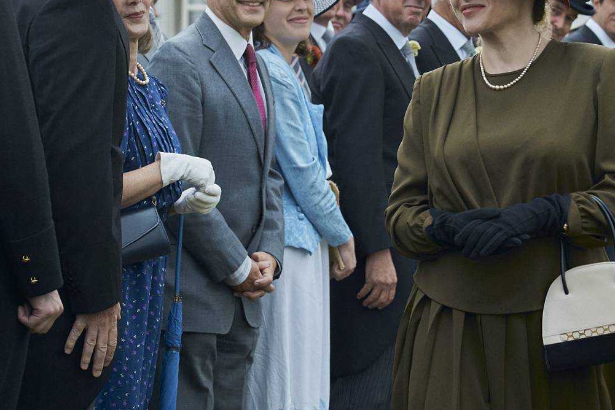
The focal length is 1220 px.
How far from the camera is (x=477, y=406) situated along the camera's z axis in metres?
3.39

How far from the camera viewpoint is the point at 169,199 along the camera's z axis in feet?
11.8

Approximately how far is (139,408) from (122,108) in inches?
34.5

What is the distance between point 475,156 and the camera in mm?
3479

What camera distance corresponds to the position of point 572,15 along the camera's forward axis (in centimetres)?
624

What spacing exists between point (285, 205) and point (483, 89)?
1.18 meters

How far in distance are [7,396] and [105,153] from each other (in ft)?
2.09

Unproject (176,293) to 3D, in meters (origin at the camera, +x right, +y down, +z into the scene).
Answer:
(-0.41, 0.28, 3.84)

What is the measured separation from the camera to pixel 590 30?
6.70 m

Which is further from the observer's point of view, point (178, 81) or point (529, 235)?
point (178, 81)

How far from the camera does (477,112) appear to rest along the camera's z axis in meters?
3.57

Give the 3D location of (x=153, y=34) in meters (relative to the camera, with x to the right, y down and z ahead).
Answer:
(-0.60, -0.67, 4.81)

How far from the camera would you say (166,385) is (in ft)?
12.3

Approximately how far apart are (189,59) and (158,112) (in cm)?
47

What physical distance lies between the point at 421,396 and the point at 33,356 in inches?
44.4

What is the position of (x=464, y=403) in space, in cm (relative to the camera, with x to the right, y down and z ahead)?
(43, 55, 340)

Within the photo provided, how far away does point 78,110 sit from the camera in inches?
117

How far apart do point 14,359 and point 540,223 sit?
4.68ft

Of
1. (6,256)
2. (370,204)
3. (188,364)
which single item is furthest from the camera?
(370,204)

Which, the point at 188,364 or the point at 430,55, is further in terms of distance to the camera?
the point at 430,55

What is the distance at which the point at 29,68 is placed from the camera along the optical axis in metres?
3.01

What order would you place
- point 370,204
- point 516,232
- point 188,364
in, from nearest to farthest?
point 516,232 < point 188,364 < point 370,204

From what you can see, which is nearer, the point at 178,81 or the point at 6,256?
the point at 6,256
